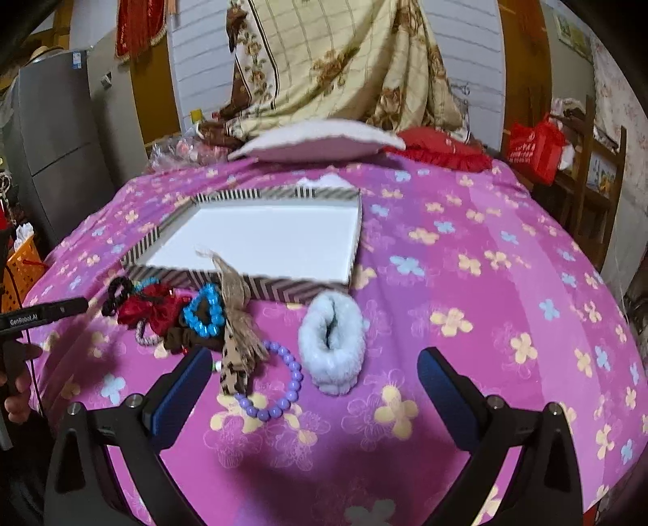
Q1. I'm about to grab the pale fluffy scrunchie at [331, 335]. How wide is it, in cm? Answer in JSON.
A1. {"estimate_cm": 4.6}

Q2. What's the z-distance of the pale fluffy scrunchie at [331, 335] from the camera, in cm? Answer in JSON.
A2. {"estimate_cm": 19.6}

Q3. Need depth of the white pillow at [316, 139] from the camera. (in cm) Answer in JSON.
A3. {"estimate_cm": 51.7}

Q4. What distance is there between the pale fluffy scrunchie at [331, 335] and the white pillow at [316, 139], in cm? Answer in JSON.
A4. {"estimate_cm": 48.8}

